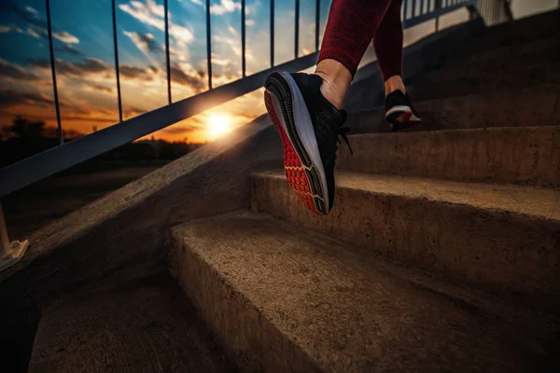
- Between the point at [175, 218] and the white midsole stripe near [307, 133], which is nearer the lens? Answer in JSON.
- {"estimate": "white midsole stripe near [307, 133]"}
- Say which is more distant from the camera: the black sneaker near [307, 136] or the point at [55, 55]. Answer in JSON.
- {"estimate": "point at [55, 55]"}
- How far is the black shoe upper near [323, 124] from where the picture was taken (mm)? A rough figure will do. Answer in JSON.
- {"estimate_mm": 501}
